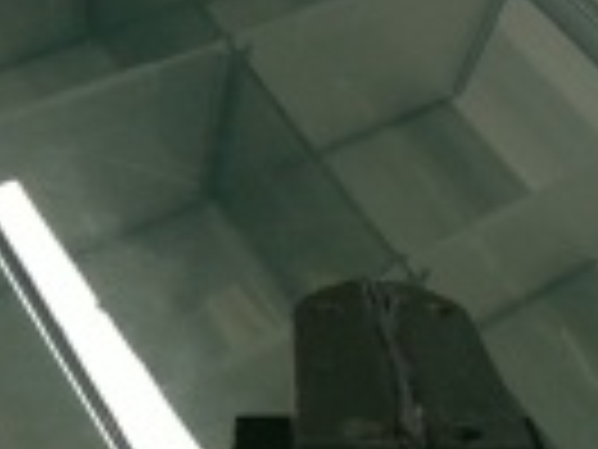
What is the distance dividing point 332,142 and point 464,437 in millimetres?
131

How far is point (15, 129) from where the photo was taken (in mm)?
145

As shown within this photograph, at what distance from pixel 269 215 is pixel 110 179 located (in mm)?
28

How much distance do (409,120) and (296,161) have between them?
66 mm

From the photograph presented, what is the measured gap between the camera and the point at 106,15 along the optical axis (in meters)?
0.199

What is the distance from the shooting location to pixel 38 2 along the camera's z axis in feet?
0.640

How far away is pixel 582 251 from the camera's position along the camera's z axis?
18.9cm

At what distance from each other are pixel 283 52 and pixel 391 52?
0.030m

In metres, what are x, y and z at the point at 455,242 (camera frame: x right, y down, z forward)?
(0.021, 0.003, 0.133)

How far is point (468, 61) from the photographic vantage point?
21.0cm

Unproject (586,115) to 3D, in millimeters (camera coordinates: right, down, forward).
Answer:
(55, -21, 193)

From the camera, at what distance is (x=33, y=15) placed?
197 millimetres

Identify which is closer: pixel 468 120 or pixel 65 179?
pixel 65 179

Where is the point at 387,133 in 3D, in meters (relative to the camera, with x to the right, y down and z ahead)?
(0.019, -0.019, 0.211)

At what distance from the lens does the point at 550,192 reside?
0.153 metres

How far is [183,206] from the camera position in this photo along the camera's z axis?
7.34 inches

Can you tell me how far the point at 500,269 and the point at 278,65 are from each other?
0.168 feet

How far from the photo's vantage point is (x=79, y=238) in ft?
0.579

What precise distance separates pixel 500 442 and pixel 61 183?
0.103 metres
